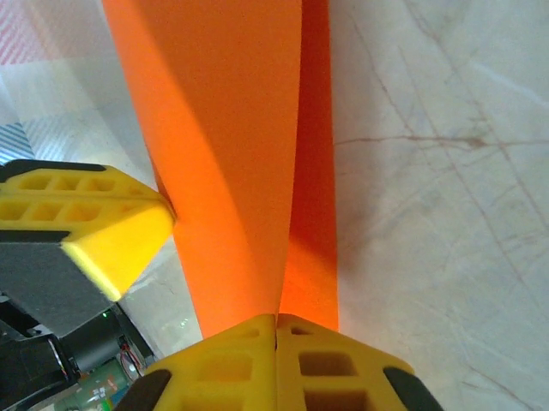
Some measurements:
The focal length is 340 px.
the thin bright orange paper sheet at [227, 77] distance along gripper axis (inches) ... 0.9
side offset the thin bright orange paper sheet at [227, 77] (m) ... left 0.012
